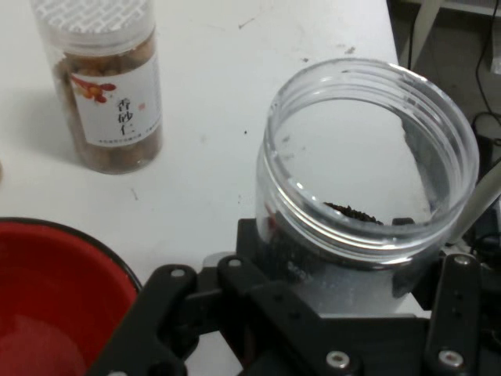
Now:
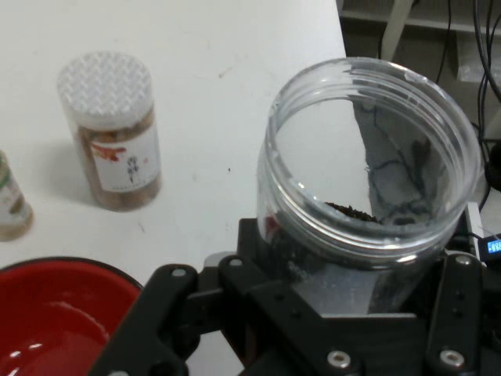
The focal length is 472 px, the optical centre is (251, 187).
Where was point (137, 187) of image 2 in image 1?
[130, 142]
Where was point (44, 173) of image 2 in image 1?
[20, 123]
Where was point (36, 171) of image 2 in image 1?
[11, 119]
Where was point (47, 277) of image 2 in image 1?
[1, 244]
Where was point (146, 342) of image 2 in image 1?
on the gripper
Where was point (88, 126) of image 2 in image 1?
[66, 50]
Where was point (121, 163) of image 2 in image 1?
[110, 106]
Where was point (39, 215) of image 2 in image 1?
[8, 169]
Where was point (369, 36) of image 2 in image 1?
[398, 22]
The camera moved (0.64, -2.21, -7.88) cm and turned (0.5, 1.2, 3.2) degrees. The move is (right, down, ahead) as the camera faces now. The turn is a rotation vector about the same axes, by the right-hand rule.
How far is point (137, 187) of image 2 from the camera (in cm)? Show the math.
In image 1: (130, 142)
Lens distortion: small
Without the rotation = (130, 142) rotated by (-0.5, -1.2, -3.2) degrees = (117, 153)
Parallax in y = 153 - 187 = -34 px
Pixels from centre = 153 - 187 = -34 px
Depth = (focal length × move down - pixels from centre × move ahead) / parallax = (472 × (-2.21) - (-34) × (-7.88)) / (-34) = (-1043.12 - 267.92) / (-34) = -1311.04 / (-34) = 38.6 cm
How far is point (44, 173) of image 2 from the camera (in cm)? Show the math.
In image 1: (20, 123)
Lens distortion: small
Without the rotation = (20, 123) rotated by (-0.5, -1.2, -3.2) degrees = (5, 140)
Parallax in x = 5 - 44 = -39 px
Pixels from centre = 5 - 251 = -246 px
Depth = (focal length × move right - pixels from centre × move ahead) / parallax = (472 × 0.64 - (-246) × (-7.88)) / (-39) = (302.08 - 1938.48) / (-39) = -1636.4 / (-39) = 42.0 cm
